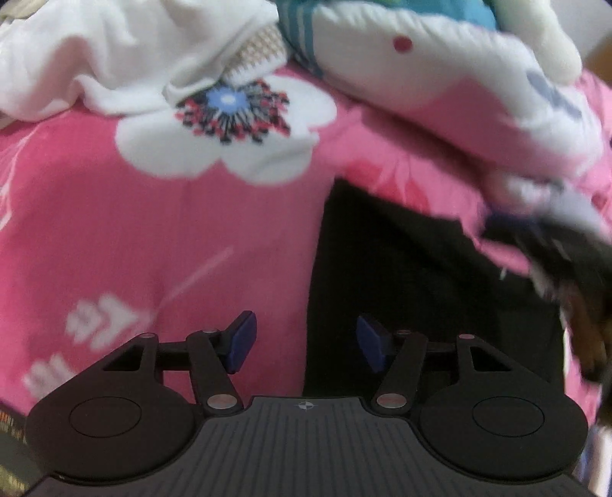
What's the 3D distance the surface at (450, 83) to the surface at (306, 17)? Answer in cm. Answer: They're about 19.4 cm apart.
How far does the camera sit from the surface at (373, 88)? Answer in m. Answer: Close to 0.314 m.
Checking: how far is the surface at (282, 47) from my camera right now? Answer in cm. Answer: 29.7 cm.
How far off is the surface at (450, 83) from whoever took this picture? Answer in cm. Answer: Maybe 25.3 cm.
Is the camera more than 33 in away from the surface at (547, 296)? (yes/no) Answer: No
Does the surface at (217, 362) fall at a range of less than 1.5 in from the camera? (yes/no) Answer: No
